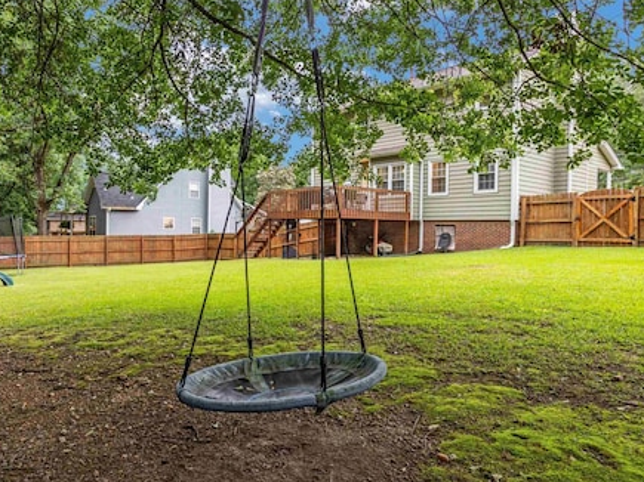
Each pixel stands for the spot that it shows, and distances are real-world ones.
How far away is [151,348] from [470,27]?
457 centimetres

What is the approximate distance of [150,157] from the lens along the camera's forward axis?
17.8ft

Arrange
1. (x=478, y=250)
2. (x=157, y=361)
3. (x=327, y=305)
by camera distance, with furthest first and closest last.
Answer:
1. (x=478, y=250)
2. (x=327, y=305)
3. (x=157, y=361)

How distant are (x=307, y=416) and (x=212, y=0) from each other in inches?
155

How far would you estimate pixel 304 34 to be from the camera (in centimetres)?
496

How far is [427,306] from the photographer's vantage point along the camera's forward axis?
19.8 feet

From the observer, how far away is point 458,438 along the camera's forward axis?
2.74 meters

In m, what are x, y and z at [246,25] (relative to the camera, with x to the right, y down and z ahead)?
(-0.86, -2.42, 4.77)

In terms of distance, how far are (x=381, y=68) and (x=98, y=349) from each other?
4.36 metres

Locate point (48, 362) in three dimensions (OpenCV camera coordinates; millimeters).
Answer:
(-2551, 1138, 3862)

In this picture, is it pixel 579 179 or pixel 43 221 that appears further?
pixel 43 221

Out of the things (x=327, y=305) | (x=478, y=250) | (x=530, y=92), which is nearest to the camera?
(x=530, y=92)

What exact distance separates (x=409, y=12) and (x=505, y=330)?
3487 mm

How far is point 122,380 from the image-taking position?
11.4 feet

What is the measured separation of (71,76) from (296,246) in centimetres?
1021

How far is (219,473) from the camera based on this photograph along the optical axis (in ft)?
7.67

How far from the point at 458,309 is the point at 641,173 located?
28761 millimetres

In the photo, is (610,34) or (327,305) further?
(327,305)

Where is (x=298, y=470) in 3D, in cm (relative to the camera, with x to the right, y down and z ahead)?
(-14, 121, 240)

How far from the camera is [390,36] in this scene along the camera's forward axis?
5.00 m

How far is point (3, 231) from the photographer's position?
15.9m

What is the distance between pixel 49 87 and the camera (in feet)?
15.7

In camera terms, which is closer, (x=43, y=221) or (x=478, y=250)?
(x=478, y=250)
